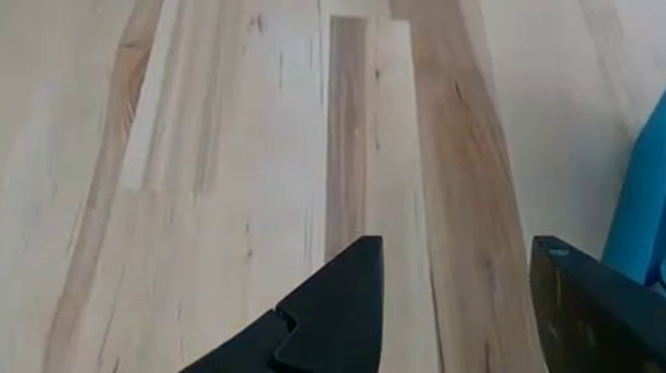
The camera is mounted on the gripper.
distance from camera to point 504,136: 277 mm
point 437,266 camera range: 241 mm
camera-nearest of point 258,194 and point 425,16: Point 258,194
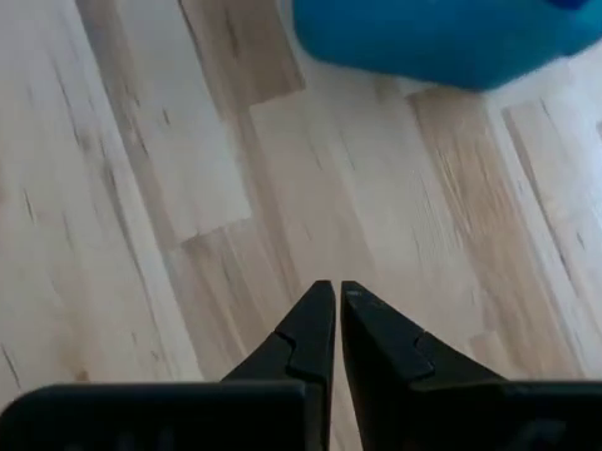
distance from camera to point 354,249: 187 mm
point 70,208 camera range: 177 mm
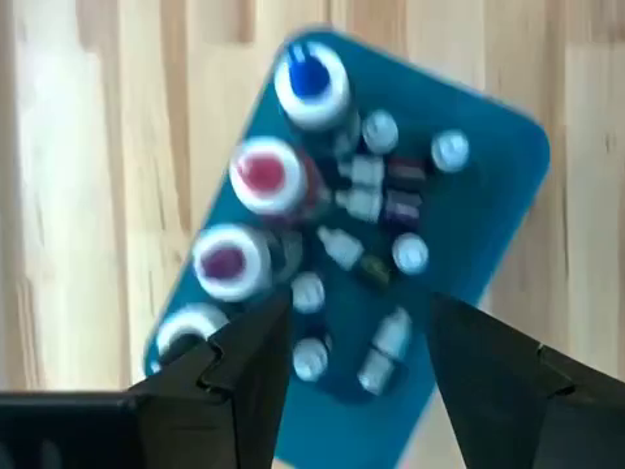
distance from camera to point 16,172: 280 mm
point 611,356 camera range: 231 mm
